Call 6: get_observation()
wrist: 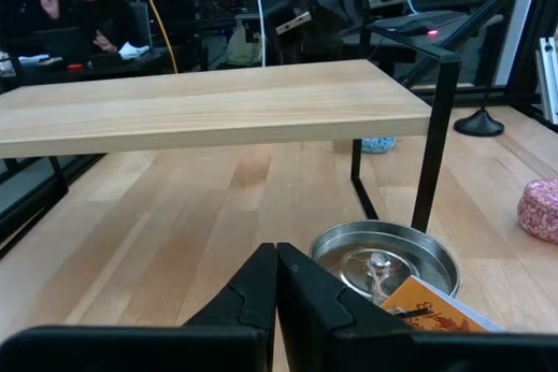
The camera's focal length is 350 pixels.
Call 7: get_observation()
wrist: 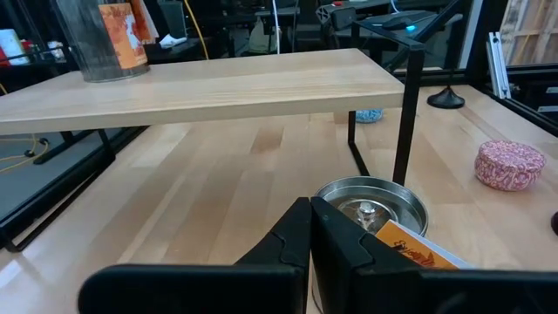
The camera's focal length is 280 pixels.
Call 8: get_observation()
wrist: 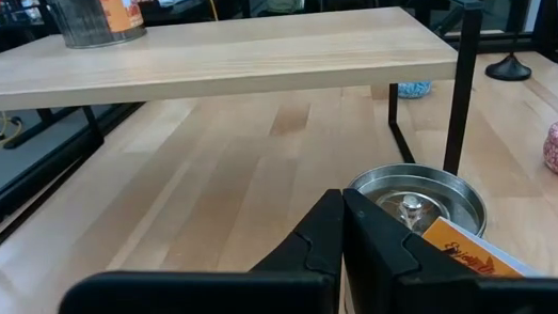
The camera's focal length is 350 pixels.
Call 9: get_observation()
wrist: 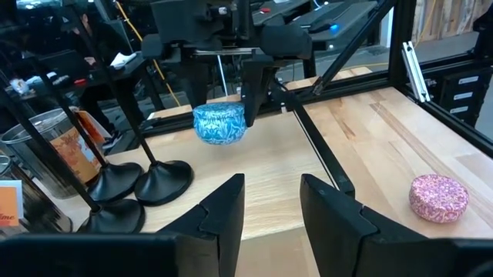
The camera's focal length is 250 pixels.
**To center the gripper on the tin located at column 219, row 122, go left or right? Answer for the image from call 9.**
left

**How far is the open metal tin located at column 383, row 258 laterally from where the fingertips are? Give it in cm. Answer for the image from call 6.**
7.2 right

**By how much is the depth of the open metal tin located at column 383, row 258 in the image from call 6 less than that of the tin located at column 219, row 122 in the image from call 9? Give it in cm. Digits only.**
7.8

